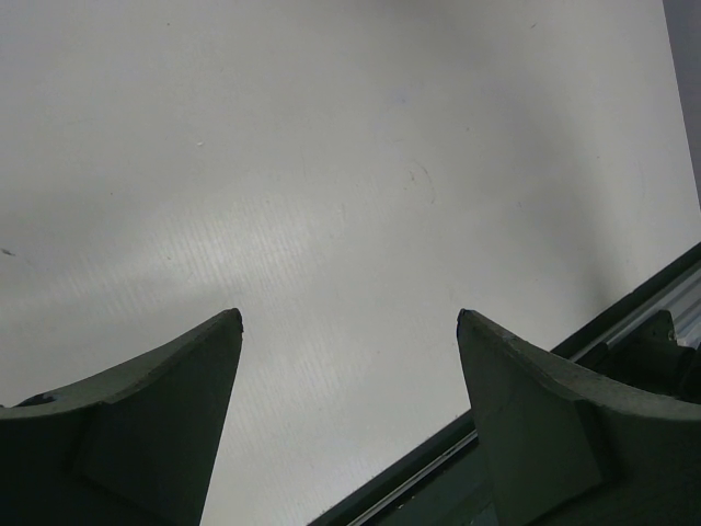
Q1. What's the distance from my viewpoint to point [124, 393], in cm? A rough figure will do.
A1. 8

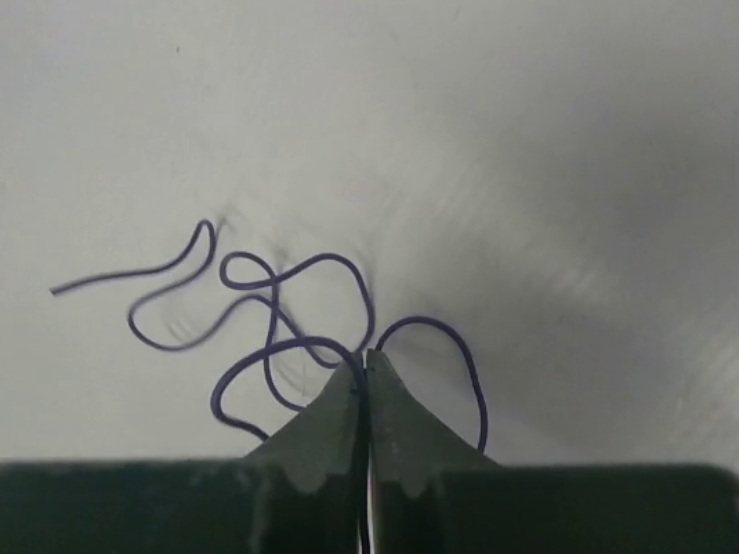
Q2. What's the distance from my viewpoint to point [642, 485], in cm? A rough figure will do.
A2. 3

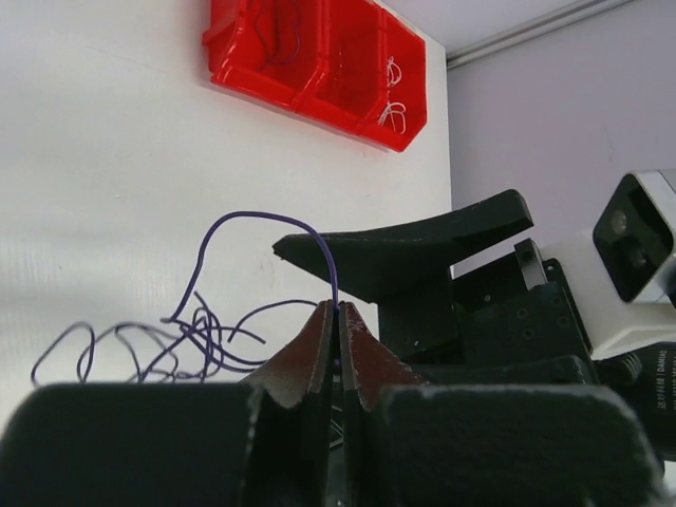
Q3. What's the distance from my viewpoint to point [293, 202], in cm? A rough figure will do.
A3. 56

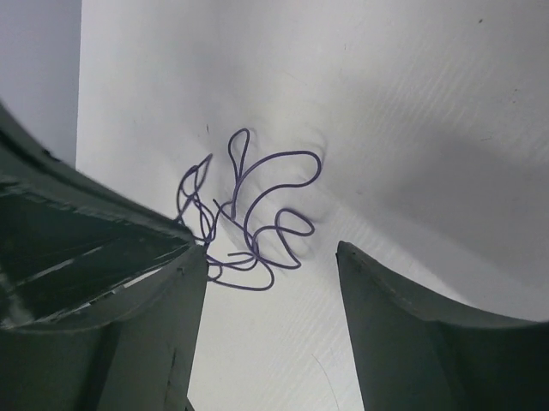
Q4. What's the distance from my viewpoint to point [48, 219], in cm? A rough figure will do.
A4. 14

